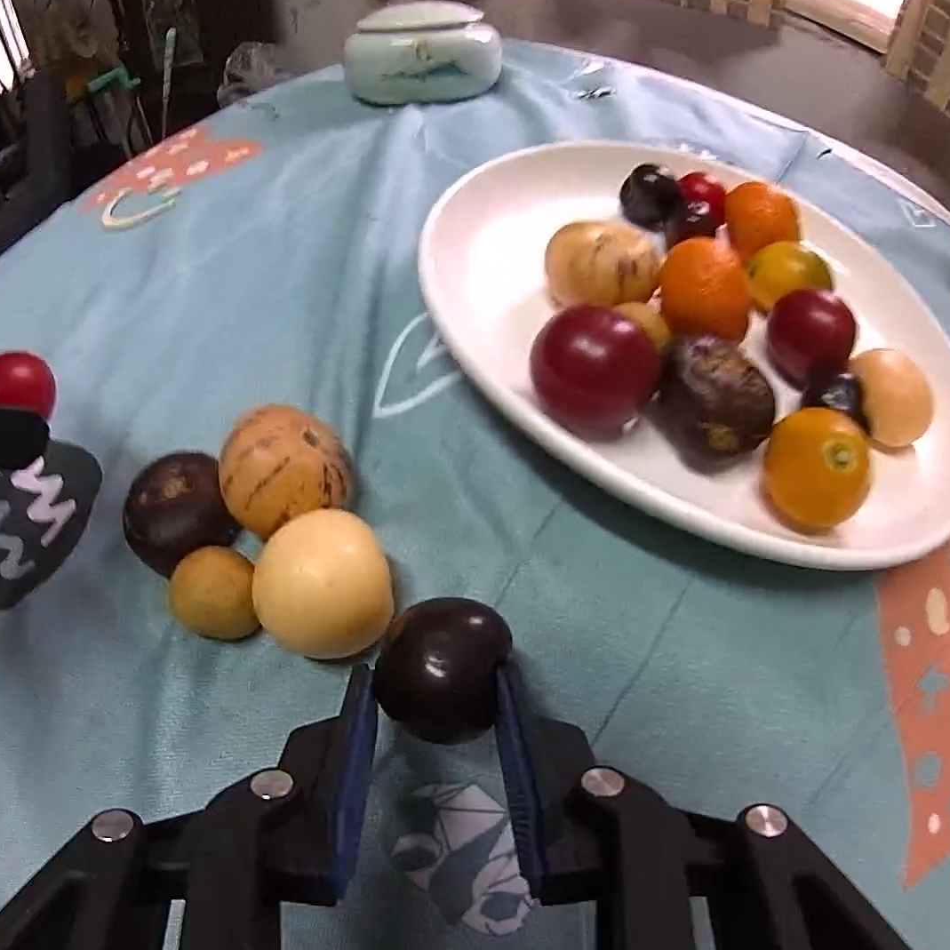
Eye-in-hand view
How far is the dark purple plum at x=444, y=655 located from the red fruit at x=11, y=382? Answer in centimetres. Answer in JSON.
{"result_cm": 13.7}

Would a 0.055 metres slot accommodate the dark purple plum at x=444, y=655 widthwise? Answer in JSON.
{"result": true}

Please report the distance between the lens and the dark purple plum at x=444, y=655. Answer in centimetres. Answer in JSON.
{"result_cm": 11.5}

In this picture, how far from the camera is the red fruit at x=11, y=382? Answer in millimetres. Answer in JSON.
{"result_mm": 112}

